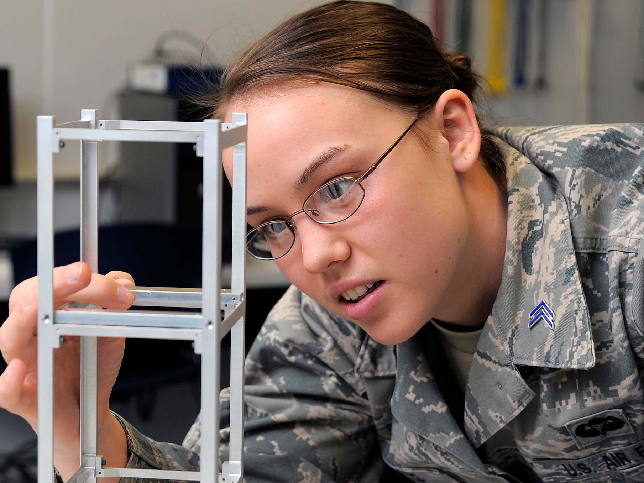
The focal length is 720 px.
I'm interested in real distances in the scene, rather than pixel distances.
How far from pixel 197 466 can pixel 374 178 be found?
1.56 ft

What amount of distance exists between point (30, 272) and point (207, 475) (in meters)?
1.52

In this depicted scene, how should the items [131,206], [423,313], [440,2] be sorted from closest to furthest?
[423,313]
[131,206]
[440,2]

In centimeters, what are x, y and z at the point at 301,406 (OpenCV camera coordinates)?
(-3, 25, 110)

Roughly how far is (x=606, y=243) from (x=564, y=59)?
285 centimetres

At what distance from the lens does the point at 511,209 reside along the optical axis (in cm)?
101

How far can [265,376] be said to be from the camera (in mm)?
1155

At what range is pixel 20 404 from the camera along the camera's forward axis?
72 centimetres

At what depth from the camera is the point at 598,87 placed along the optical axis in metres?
3.59

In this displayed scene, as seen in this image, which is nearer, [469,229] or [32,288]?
[32,288]

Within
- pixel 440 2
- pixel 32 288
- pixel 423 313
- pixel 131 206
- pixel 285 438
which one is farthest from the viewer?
pixel 440 2

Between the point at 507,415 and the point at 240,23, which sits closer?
the point at 507,415

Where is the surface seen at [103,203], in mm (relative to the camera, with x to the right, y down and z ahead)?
(-916, -161, 3015)

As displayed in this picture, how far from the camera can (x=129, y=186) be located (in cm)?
278

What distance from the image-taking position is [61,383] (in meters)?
0.80

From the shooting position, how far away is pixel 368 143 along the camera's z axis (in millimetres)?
868

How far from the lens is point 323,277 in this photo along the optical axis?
899 mm

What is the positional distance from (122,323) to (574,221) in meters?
0.62

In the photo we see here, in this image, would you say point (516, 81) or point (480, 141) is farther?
point (516, 81)

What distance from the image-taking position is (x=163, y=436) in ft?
8.93

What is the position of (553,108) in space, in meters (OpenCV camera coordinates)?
(1.14, -0.65, 3.57)

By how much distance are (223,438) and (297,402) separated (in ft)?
0.41

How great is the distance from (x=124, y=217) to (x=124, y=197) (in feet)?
0.26
